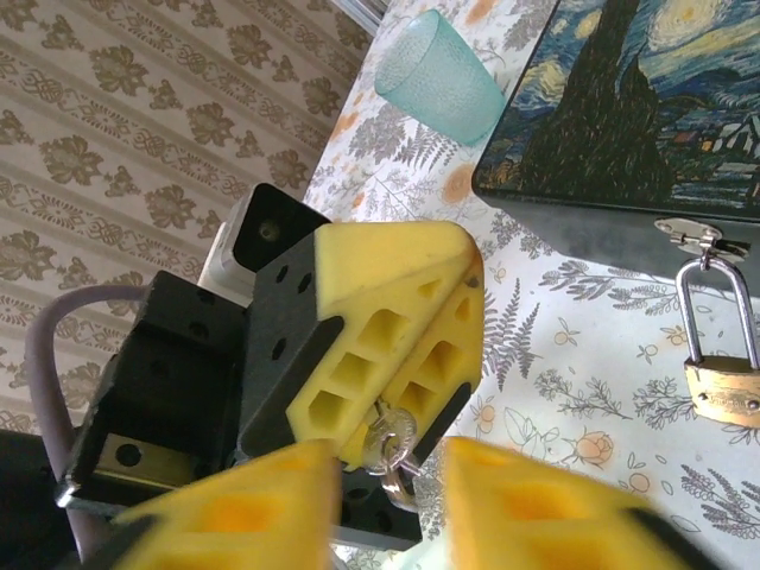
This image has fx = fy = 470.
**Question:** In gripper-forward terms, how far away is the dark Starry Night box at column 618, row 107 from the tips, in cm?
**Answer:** Approximately 14.4 cm

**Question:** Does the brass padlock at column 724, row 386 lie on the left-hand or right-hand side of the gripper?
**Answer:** Right

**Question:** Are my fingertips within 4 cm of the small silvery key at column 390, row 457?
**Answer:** Yep

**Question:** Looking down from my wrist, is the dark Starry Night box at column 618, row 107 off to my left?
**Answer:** Nope

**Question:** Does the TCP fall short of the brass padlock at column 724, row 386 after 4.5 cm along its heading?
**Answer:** Yep

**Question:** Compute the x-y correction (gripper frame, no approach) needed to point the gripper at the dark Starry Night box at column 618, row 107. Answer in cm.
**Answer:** 10.2 cm right; 5.7 cm up

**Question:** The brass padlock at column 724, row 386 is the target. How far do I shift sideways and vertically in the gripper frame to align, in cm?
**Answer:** 13.8 cm right; 4.4 cm down

